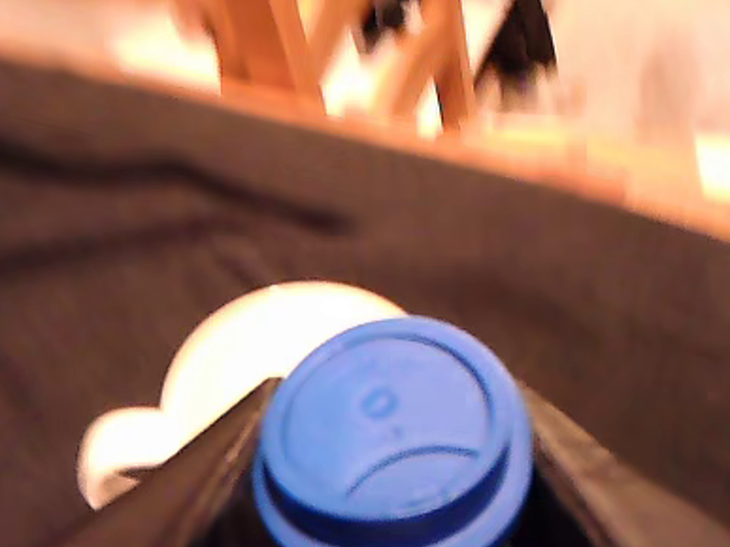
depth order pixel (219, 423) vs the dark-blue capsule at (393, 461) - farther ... Pixel (219, 423).
